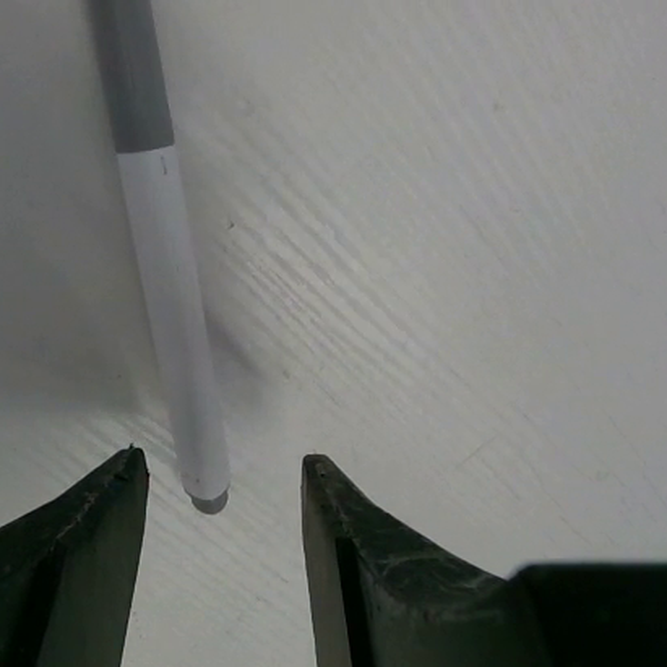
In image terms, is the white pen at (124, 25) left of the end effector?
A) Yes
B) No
A)

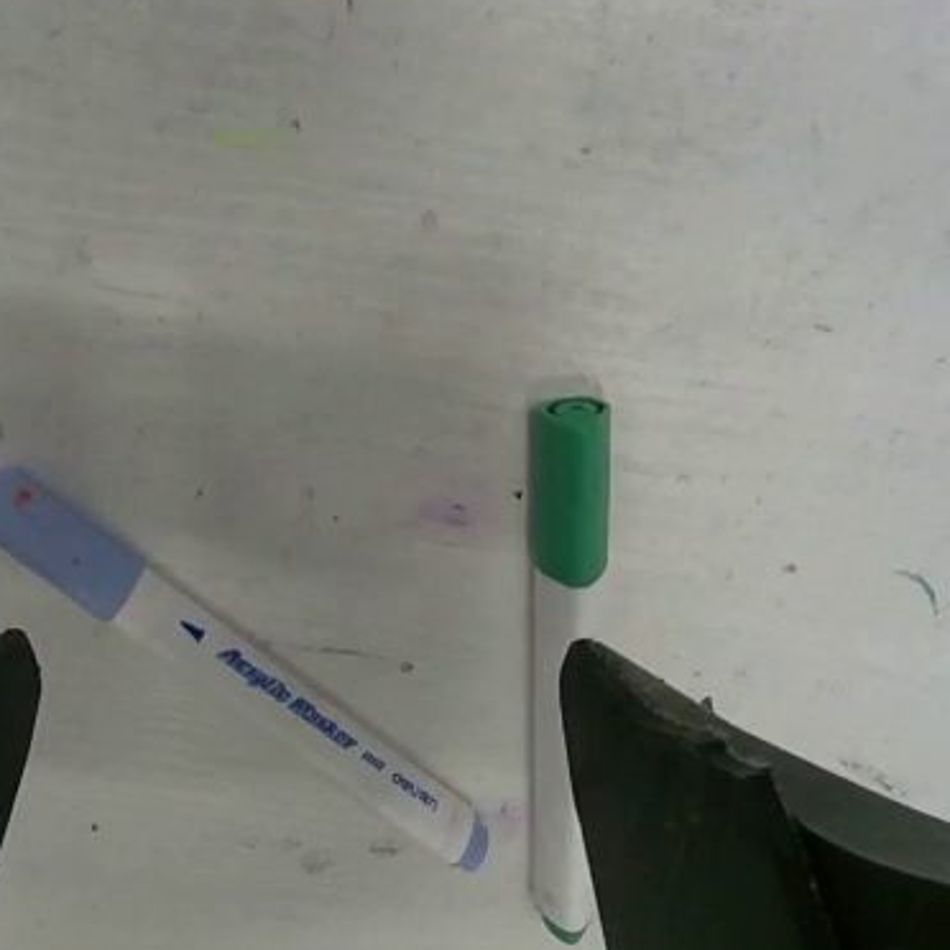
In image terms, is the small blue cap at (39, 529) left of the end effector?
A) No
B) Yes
B)

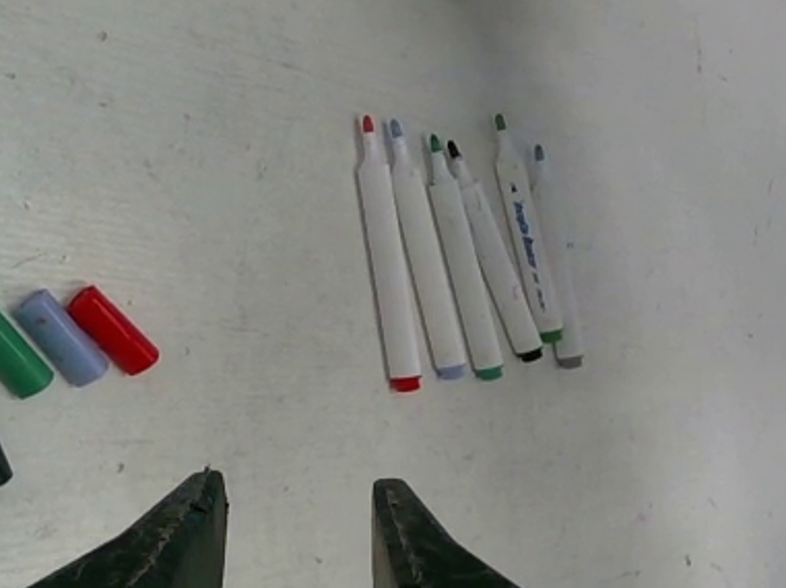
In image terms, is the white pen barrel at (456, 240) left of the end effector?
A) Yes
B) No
B)

